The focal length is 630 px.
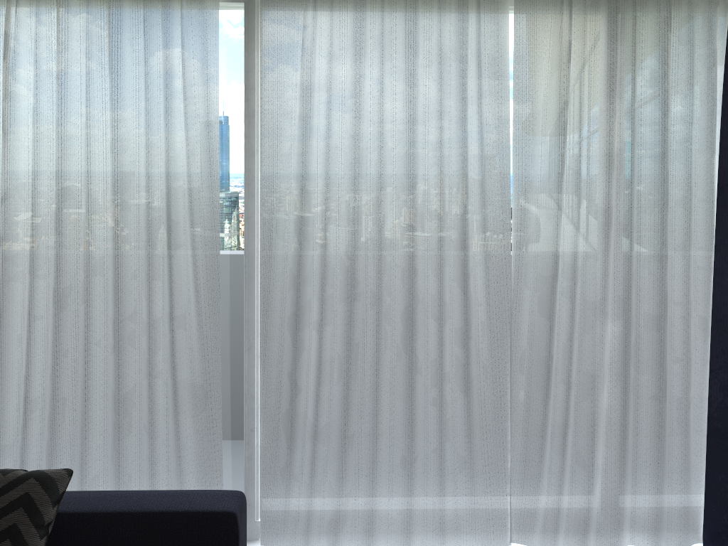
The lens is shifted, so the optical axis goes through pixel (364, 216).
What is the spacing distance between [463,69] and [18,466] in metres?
2.65

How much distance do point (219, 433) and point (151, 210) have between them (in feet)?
3.42

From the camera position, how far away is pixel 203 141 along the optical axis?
280 cm

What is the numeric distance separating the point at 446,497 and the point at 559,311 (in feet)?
3.18

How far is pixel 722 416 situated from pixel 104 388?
9.15ft

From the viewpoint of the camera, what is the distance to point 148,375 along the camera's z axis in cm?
280

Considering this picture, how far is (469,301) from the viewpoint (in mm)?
2755

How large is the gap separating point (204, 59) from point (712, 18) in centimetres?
225

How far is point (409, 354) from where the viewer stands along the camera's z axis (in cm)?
275

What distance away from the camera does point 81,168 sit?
2.81m

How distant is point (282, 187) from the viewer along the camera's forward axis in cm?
277

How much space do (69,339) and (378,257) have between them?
4.68ft

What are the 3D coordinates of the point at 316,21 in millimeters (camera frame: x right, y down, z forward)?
(-205, -845, 2716)

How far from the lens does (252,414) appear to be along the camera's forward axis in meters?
2.90

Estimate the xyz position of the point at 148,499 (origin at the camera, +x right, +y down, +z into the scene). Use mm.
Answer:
(-768, 1009, 2242)

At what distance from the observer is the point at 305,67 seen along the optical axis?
270cm

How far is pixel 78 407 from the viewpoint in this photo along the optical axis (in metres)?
2.81

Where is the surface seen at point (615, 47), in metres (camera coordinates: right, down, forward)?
(1.10, -0.74, 2.75)
